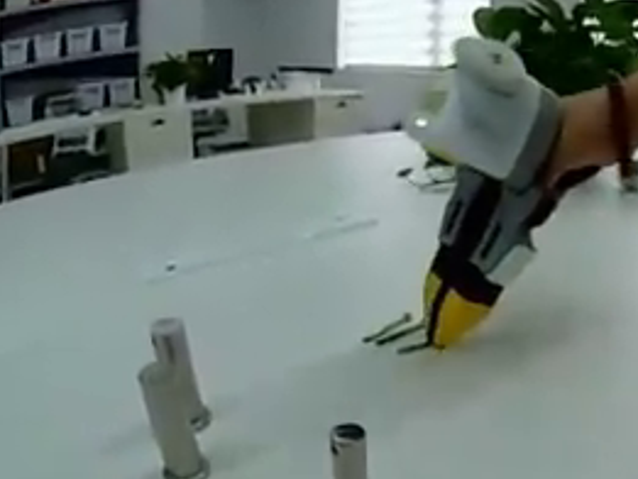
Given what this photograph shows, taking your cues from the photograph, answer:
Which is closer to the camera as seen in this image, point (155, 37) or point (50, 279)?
point (50, 279)

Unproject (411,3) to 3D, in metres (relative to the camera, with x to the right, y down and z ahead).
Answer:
(0.616, -1.735, 3.459)

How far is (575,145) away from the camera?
0.274 metres

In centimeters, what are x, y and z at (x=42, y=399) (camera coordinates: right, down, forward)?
(-19.4, 10.2, 30.8)

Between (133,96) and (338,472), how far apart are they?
5278 mm

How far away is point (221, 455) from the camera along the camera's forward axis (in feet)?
0.849

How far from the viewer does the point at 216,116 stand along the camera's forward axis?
178.30 inches

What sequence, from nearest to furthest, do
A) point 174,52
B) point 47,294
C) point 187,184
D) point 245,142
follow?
point 47,294 < point 187,184 < point 245,142 < point 174,52

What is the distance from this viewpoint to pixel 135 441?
0.270 m

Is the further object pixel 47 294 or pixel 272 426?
pixel 47 294

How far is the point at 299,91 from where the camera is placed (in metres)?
3.449

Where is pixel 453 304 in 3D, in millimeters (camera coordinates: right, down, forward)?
(88, 42, 330)

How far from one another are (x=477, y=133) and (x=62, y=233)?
59.9 cm

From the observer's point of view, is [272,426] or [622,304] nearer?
[272,426]

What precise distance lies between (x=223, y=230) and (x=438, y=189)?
346 mm

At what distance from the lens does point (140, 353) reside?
0.363 metres

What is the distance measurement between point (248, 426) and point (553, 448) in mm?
173

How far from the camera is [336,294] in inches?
17.49

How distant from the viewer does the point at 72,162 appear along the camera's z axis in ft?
14.013

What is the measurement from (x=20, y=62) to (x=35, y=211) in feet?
14.605

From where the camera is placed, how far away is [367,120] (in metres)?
4.002

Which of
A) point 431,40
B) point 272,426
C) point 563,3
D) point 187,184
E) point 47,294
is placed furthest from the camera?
point 431,40

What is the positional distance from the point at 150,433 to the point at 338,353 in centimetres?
14.2
